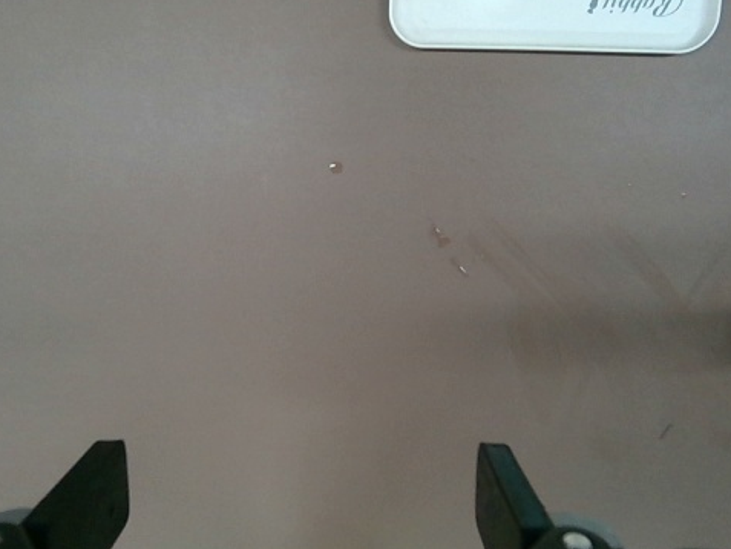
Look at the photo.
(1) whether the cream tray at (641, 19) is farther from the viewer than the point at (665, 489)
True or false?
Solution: false
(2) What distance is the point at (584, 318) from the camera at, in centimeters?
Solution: 62.4cm
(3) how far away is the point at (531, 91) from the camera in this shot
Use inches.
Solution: 22.9in
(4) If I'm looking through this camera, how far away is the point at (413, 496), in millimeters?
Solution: 667mm
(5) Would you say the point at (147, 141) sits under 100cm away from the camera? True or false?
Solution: true
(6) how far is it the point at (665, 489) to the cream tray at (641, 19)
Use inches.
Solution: 19.2in
